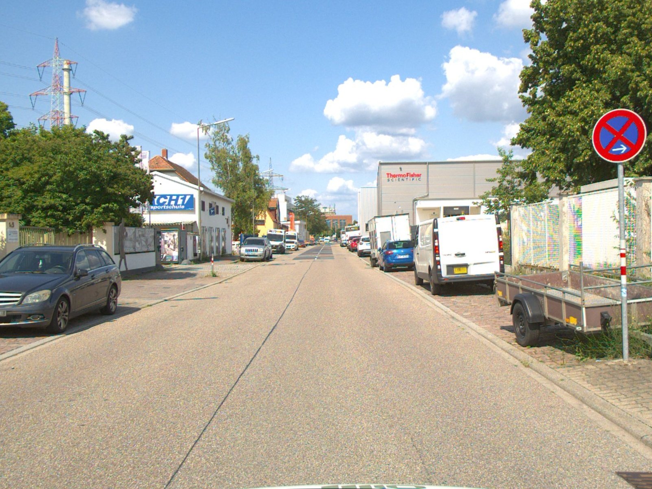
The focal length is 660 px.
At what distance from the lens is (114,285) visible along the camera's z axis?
47.2 feet

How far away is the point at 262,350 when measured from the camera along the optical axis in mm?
8990

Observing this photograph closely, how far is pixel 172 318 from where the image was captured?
13.3 m

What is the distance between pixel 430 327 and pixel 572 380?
181 inches

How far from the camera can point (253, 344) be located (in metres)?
9.58

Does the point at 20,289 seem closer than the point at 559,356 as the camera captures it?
No

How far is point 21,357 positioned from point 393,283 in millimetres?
14195

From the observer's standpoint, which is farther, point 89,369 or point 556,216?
point 556,216

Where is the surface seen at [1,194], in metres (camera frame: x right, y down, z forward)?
(-12.06, -1.79, 24.73)

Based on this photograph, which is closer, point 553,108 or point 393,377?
point 393,377

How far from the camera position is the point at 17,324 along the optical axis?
1071 cm

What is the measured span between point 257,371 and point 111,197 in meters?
19.5

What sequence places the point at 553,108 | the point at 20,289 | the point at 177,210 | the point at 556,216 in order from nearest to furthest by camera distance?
the point at 20,289
the point at 556,216
the point at 553,108
the point at 177,210

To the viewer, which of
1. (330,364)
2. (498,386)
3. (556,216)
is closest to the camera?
(498,386)

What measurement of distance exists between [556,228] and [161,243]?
73.3ft

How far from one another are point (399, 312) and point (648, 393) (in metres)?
7.43

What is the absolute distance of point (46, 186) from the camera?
25555 mm

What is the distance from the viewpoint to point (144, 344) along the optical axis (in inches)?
392

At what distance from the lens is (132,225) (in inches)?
1236

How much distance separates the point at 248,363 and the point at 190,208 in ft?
120

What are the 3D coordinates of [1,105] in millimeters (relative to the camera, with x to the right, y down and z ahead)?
(-15401, -6306, 31508)

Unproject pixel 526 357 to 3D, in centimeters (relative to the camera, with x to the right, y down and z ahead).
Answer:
(258, 139, 841)

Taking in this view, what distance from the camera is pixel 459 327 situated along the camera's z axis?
11.4 metres
